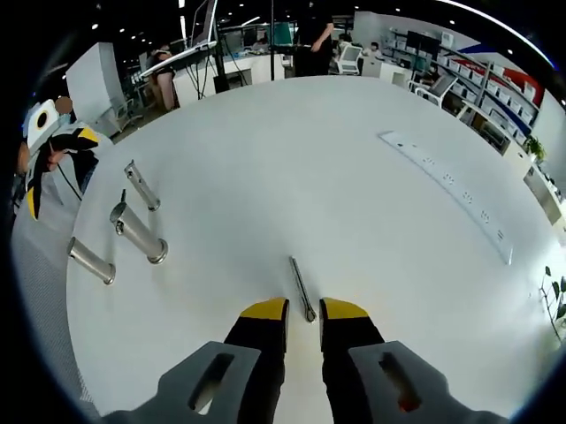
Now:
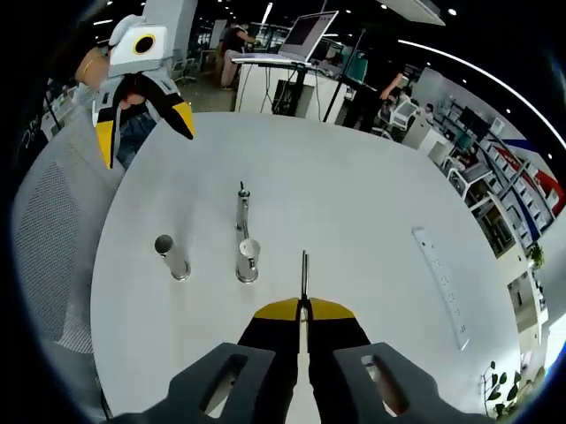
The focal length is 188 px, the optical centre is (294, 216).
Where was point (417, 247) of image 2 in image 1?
[396, 152]
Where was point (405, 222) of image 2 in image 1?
[368, 131]
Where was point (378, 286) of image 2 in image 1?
[349, 210]
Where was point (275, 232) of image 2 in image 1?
[192, 196]
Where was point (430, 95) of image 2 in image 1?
[370, 35]
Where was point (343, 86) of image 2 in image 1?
[277, 56]
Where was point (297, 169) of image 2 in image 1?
[218, 130]
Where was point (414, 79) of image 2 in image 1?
[349, 27]
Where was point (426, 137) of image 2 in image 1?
[381, 71]
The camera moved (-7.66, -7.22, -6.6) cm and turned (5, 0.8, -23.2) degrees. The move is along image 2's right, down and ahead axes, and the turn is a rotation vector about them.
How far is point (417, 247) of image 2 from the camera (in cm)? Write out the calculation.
Same point in image 1: (396, 152)
Lens distortion: too large to triangulate
Depth ≈ 31.9 cm
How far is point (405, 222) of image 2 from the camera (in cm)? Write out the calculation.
Same point in image 1: (368, 131)
Lens distortion: too large to triangulate
Depth ≈ 35.7 cm
